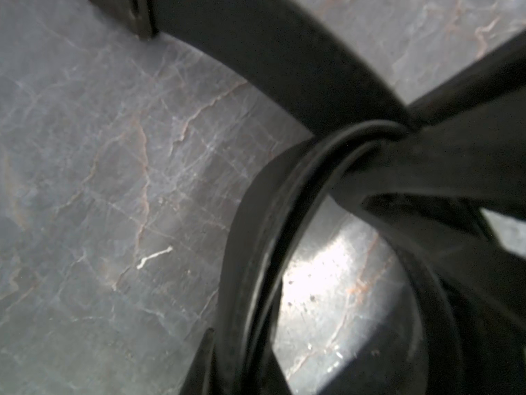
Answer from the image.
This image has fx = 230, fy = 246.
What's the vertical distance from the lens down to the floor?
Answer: The lens's height over the floor is 9.5 cm.
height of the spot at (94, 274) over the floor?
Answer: Relative to the floor, the height of the spot at (94, 274) is 0.0 cm.
